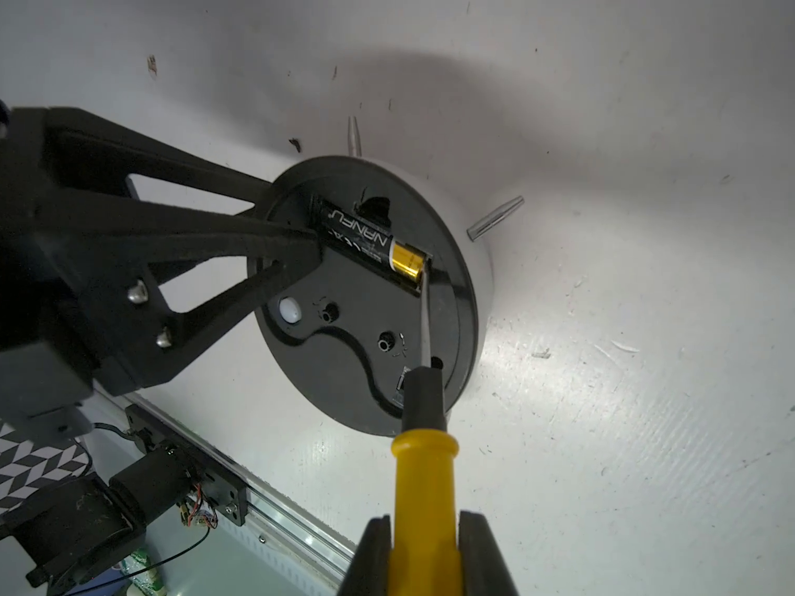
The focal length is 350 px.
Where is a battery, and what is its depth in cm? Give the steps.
Location: (348, 227)
Opposite edges: (312, 206), (422, 269)
Size in pixels = sqrt((422 - 312)**2 + (269 - 206)**2) = 127 px
Actual size ~ 5.3 cm
Depth = focal length * actual size / size in pixels = 350 * 5.3 / 127 = 14.6 cm
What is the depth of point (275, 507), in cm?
37.4
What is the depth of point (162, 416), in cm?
42.4
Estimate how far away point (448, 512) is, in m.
0.07
